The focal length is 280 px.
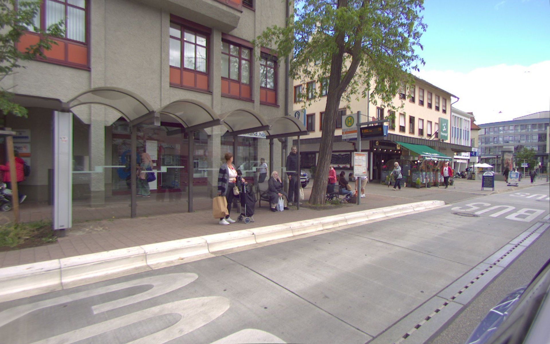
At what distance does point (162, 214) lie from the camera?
751cm

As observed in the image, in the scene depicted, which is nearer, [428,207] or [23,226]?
[23,226]

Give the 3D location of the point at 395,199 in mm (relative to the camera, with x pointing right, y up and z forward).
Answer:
(5440, -1281, 12445)

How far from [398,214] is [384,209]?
0.41 m

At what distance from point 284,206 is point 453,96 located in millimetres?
34582

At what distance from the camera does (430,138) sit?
2520 centimetres

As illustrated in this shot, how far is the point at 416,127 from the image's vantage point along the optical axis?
28.3 metres

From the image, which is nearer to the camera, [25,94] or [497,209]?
[25,94]

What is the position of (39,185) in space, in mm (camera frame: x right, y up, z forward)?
(-7624, -520, 9367)

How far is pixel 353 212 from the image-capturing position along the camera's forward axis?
7.84 meters

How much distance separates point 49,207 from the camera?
8.02 metres

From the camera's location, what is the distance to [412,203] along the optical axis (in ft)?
33.5

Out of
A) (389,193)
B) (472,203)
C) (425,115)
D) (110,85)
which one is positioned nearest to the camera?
(110,85)

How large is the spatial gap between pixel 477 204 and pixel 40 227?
47.2 ft

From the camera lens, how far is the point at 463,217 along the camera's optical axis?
868 cm

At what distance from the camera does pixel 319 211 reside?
834cm

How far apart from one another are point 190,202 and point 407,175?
16.0 metres

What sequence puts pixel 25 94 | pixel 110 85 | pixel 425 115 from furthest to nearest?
1. pixel 425 115
2. pixel 25 94
3. pixel 110 85

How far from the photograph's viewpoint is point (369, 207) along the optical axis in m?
9.10

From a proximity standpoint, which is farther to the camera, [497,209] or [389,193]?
[389,193]

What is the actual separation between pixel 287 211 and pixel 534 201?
12.9 meters

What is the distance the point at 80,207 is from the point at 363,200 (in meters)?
9.96

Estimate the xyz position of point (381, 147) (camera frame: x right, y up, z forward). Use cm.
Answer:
(902, 164, 2322)
